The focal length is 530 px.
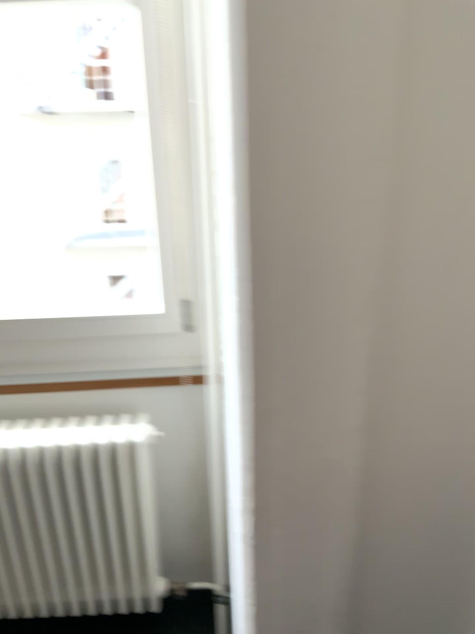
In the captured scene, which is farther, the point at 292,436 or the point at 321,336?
the point at 292,436

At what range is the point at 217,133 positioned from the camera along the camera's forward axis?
48.6 inches

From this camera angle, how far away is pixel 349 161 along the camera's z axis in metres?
0.76

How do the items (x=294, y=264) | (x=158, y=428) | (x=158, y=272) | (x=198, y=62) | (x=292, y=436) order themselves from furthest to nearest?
(x=158, y=428) → (x=158, y=272) → (x=198, y=62) → (x=292, y=436) → (x=294, y=264)

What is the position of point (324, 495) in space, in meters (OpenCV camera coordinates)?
(0.16, 0.34, 0.96)

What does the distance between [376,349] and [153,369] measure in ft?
2.50

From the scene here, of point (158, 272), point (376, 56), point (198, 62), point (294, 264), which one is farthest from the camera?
point (158, 272)

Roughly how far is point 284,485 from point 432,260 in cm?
47

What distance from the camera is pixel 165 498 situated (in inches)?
63.7

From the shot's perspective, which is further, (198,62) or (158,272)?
(158,272)

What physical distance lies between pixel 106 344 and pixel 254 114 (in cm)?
89

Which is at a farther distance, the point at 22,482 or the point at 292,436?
the point at 22,482

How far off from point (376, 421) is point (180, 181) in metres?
0.73

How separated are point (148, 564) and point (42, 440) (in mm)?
500

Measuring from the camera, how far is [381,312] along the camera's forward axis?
0.86 meters

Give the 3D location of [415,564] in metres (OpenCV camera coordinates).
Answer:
(0.36, 0.51, 1.07)

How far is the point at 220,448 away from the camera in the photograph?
58.0 inches

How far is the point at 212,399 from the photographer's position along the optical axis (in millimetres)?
1332

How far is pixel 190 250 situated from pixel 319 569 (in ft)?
2.54

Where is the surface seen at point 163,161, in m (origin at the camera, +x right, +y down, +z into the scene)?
(-0.18, -0.36, 1.28)

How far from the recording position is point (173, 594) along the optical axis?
170 centimetres

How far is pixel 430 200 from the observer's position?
0.81 metres

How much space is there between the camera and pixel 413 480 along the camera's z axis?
100 cm
